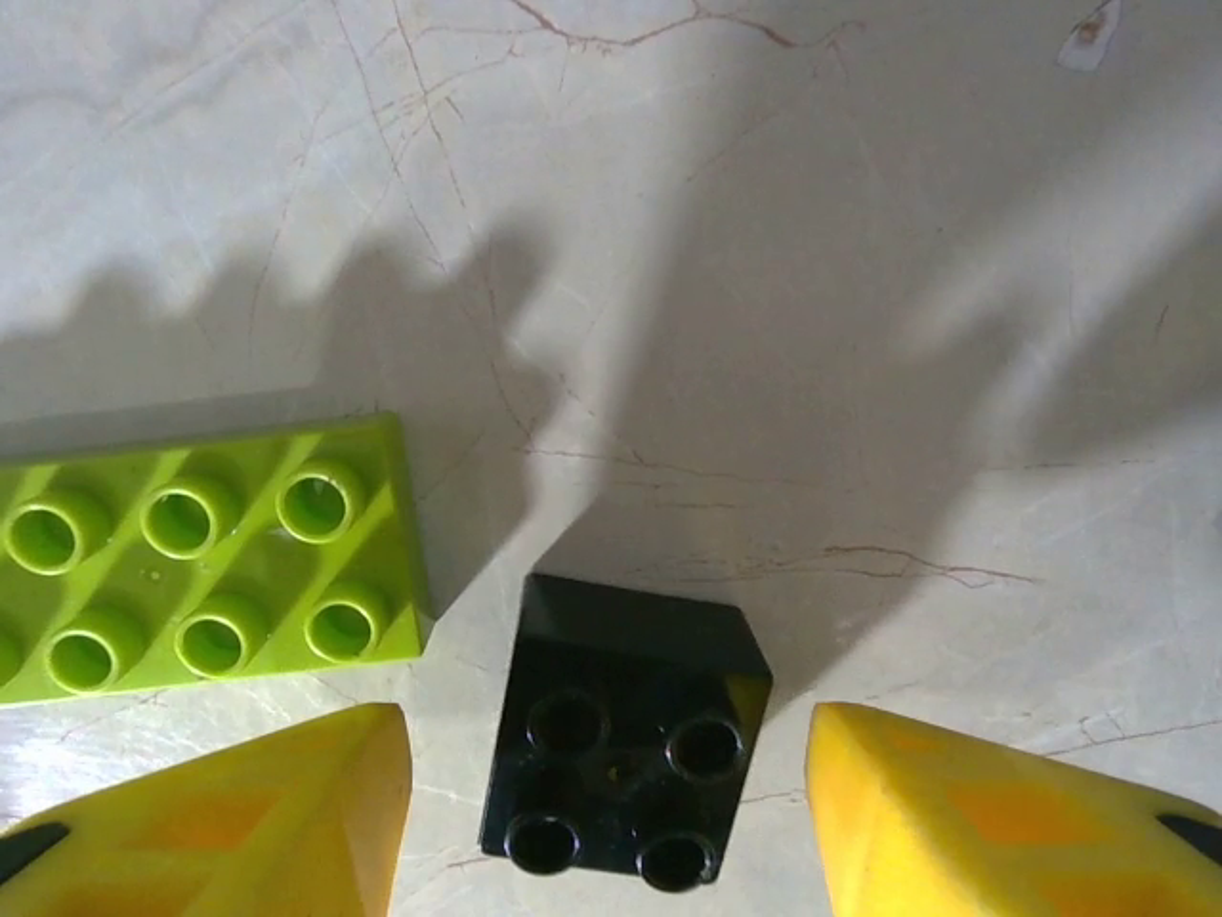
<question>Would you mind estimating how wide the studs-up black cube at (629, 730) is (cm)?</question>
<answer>Maybe 3.0 cm.</answer>
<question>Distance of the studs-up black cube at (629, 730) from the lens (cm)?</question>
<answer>Looks like 9.0 cm.</answer>
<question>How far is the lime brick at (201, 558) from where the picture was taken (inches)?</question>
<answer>3.6 in.</answer>
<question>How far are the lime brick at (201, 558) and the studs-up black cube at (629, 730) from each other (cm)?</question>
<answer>About 5.6 cm.</answer>
